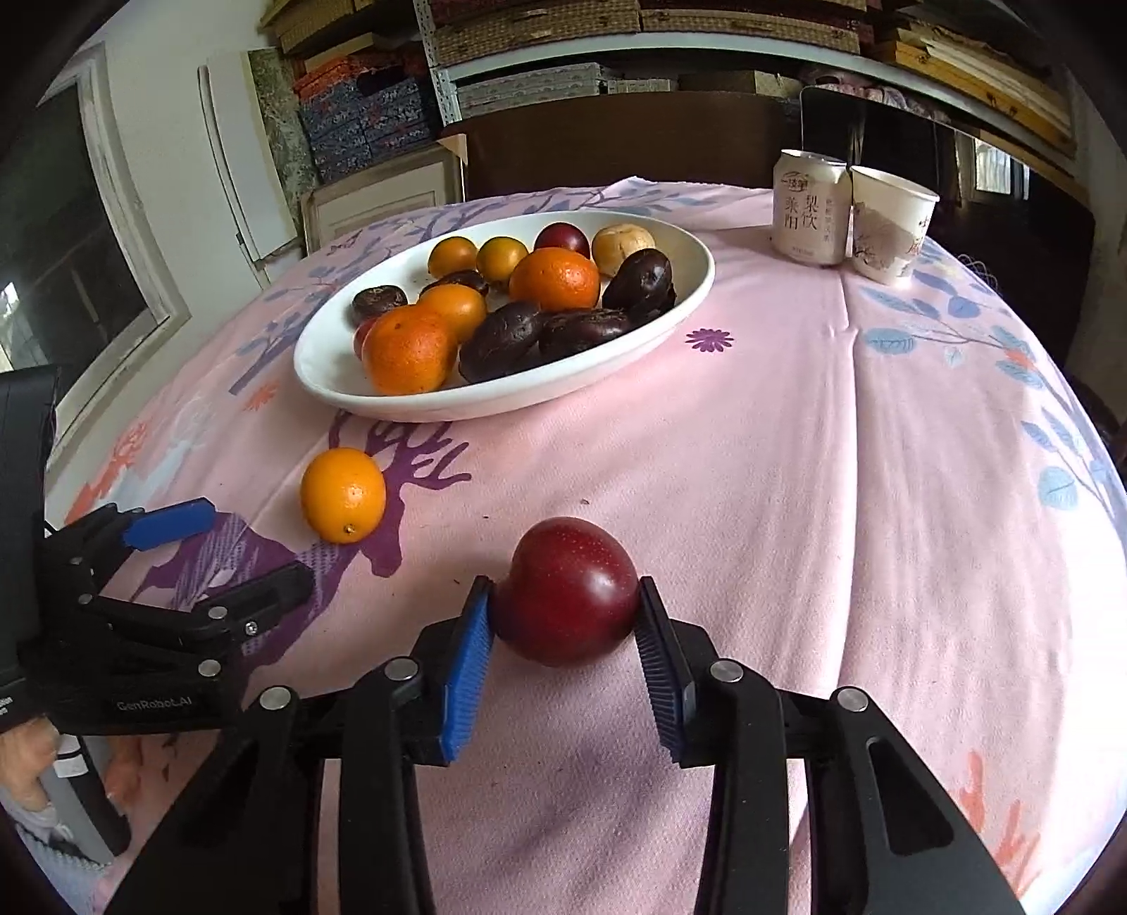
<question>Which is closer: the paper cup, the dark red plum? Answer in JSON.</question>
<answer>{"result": "dark red plum"}</answer>
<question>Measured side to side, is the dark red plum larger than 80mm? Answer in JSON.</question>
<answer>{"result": false}</answer>
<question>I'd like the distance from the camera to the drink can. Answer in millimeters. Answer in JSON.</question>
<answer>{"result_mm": 234}</answer>
